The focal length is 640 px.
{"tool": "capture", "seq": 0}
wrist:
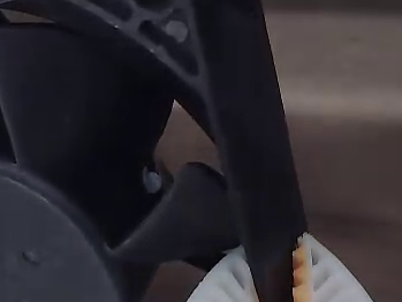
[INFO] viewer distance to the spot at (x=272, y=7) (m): 0.205
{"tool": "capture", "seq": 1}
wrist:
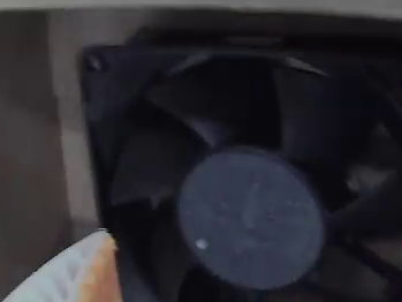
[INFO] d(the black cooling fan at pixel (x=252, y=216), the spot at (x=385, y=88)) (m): 0.051
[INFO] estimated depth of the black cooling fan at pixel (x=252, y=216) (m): 0.175
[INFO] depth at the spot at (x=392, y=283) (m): 0.170
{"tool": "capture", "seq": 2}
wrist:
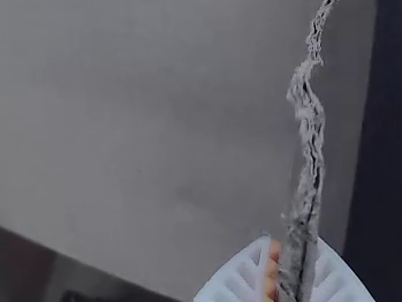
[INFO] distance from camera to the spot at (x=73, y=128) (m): 0.214
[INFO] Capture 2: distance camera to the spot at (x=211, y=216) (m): 0.196
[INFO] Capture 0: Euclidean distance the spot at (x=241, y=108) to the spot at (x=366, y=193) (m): 0.114
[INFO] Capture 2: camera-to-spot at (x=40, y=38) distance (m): 0.213
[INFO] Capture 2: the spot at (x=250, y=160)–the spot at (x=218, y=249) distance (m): 0.031
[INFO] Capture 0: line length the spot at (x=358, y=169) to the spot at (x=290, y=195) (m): 0.087
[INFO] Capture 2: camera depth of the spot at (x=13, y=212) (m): 0.235
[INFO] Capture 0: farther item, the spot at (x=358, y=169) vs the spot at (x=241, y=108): spot at (x=358, y=169)
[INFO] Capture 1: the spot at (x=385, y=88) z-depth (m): 0.153
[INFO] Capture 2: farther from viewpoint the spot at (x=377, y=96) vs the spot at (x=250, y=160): spot at (x=377, y=96)
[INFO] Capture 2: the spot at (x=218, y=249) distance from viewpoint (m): 0.197
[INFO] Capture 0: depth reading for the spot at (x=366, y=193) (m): 0.211
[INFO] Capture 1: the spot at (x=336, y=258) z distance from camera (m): 0.179
